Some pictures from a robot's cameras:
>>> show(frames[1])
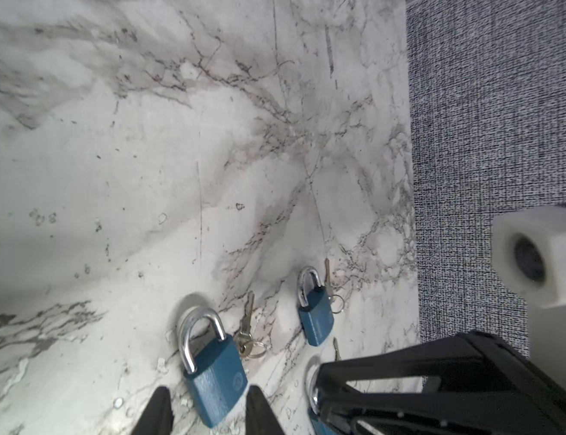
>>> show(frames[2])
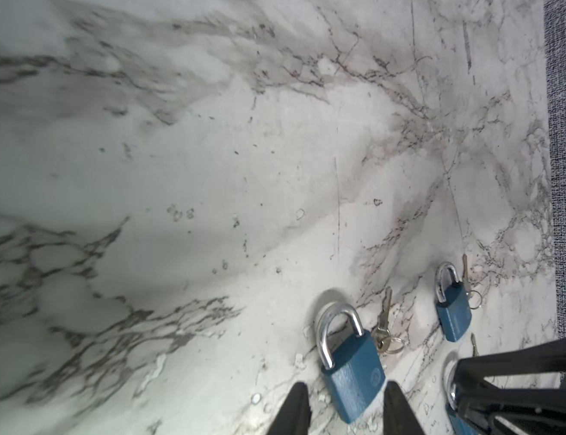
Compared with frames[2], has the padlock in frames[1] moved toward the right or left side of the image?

left

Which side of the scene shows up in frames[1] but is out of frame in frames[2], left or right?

right

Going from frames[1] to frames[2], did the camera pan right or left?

left

